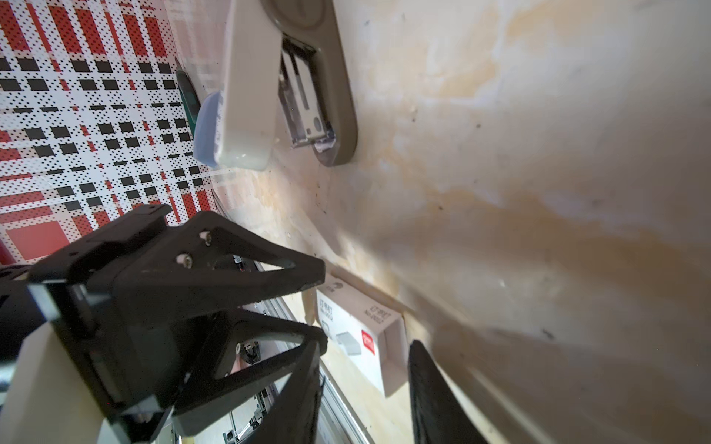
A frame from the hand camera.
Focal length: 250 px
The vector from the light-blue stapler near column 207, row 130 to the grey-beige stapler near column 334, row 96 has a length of 6.5 in.
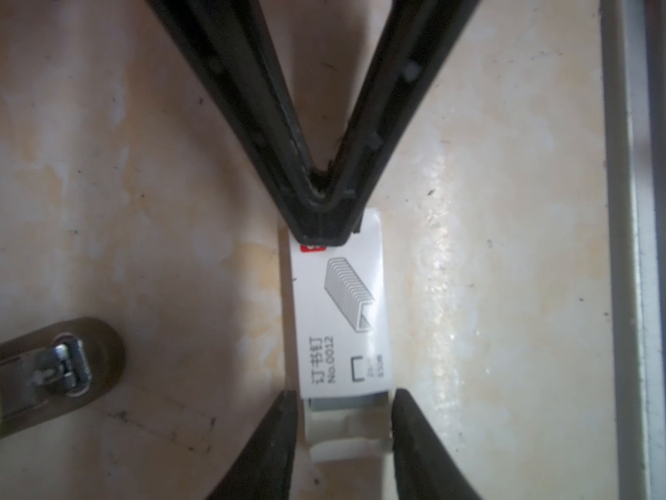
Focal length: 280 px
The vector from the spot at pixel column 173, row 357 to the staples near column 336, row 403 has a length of 2.4 in.
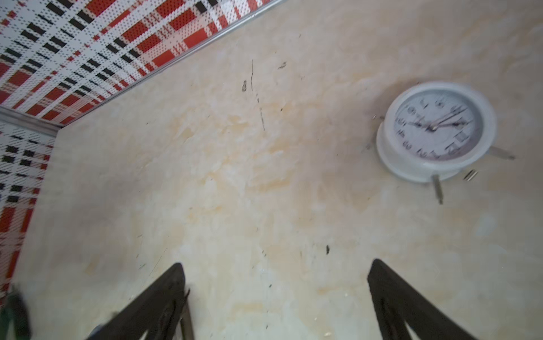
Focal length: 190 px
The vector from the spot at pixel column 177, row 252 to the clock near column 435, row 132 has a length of 14.6 in.
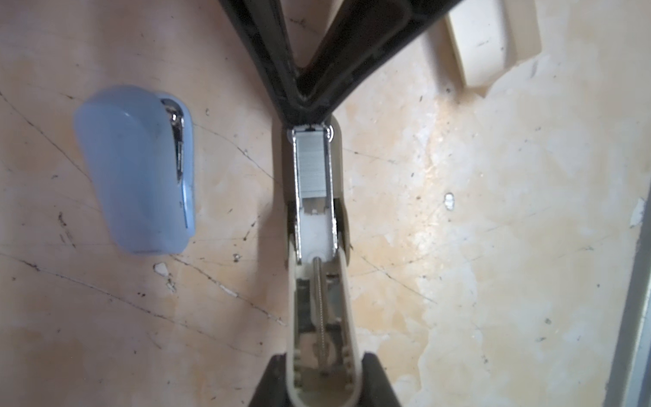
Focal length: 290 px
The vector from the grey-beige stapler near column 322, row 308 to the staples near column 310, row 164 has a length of 2.0 in.
